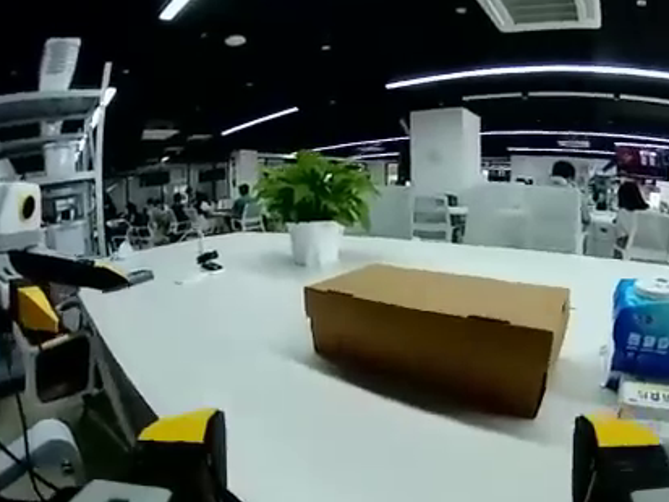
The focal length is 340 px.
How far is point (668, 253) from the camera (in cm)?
200.6
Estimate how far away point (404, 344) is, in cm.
35.8
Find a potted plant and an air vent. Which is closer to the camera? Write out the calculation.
Potted plant: at (319, 195), depth ≈ 90.9 cm
Air vent: at (532, 0), depth ≈ 185.5 cm
Comparison: 90.9 < 185.5
Answer: potted plant
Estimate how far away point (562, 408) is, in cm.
29.7
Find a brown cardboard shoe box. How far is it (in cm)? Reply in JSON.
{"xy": [478, 340], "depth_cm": 30.9}
